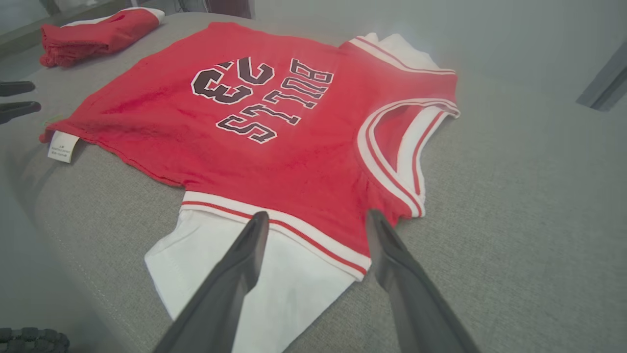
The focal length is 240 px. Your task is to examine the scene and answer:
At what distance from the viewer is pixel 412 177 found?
20.5 cm

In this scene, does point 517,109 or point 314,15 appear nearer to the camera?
point 517,109

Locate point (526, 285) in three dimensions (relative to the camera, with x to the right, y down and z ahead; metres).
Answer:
(0.147, 0.077, 0.159)

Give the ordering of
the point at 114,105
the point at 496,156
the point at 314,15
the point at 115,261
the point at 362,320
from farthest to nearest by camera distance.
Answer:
the point at 314,15, the point at 114,105, the point at 496,156, the point at 115,261, the point at 362,320

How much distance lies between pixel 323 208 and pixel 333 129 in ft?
0.30

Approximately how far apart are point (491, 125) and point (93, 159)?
0.43 meters

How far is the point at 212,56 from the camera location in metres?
0.35

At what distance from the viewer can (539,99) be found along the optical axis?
0.31 m

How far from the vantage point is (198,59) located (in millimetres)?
343

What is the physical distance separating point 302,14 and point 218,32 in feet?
1.35

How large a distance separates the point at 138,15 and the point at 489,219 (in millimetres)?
619

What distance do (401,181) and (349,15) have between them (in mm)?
619

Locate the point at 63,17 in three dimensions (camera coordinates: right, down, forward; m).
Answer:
(-1.351, -0.849, 1.202)

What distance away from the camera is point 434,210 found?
0.637 ft

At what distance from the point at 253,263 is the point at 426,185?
177 mm

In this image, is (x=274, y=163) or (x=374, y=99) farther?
(x=374, y=99)

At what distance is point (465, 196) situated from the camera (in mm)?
202

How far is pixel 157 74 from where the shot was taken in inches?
12.88

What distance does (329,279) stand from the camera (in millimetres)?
159

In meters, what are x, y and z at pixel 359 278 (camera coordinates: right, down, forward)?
(0.031, 0.068, 0.157)

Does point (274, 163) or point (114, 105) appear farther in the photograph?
point (114, 105)

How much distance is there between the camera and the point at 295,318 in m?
0.15

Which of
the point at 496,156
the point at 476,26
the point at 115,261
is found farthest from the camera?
the point at 476,26
